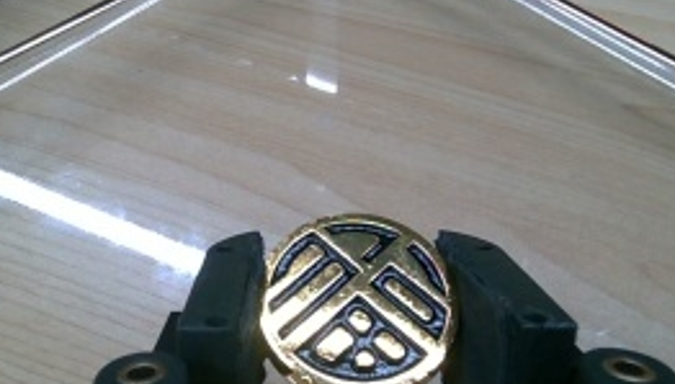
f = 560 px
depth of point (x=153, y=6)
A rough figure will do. 20 cm
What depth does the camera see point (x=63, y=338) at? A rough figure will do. 13 cm
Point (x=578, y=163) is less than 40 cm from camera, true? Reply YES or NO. YES
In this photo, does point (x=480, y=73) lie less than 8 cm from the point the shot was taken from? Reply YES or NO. NO
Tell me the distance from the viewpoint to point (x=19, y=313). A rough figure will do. 13 cm
